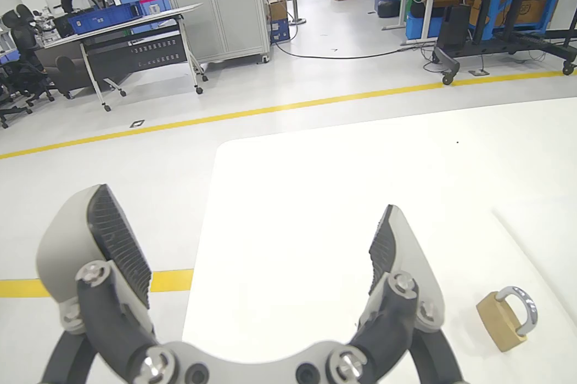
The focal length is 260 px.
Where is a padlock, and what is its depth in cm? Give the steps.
Location: (503, 321)
Edges: (495, 291), (525, 341)
Size in pixels = sqrt((525 - 495)**2 + (341 - 291)**2) = 58 px
True size ~ 4.4 cm
Depth = focal length * true size / size in pixels = 260 * 4.4 / 58 = 19.7 cm
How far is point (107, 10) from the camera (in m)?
2.421
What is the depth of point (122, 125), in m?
2.556
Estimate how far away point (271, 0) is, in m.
3.272
